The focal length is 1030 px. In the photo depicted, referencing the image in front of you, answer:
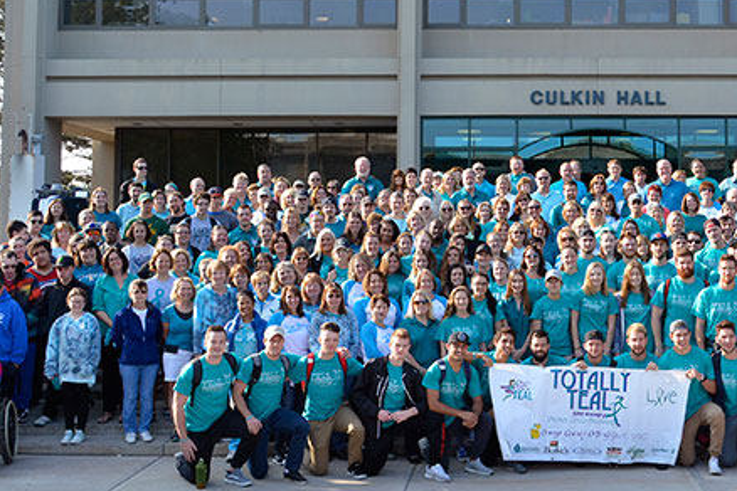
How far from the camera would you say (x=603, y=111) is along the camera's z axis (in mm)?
21567

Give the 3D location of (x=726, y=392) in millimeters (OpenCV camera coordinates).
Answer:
(3424, 1420, 9652)

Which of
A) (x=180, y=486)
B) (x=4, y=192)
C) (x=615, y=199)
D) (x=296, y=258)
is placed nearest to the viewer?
(x=180, y=486)

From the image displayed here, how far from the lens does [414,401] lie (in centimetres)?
981

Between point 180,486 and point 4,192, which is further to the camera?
point 4,192

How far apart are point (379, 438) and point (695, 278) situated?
3750 millimetres

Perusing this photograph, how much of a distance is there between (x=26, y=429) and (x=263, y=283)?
312cm

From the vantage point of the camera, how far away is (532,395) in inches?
392

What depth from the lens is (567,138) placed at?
22.0m

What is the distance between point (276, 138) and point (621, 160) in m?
8.35

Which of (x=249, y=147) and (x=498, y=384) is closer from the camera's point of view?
(x=498, y=384)

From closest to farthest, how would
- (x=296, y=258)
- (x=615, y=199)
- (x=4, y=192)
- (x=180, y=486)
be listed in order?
(x=180, y=486) < (x=296, y=258) < (x=615, y=199) < (x=4, y=192)

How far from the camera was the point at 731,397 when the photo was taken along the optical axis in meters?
9.60

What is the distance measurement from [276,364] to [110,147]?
20507 mm

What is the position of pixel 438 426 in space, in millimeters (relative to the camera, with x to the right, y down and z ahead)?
(658, 1675, 9658)

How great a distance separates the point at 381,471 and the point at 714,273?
4.16 metres

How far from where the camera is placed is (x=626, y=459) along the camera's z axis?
984 centimetres

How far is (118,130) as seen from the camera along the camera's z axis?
1000 inches

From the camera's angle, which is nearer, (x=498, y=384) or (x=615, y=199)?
(x=498, y=384)

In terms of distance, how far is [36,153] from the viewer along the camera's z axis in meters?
22.8

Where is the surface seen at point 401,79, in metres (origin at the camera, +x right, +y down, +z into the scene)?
(0.70, -3.55, 21.86)

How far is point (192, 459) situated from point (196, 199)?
17.0 ft

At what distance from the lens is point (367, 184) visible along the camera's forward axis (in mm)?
16842
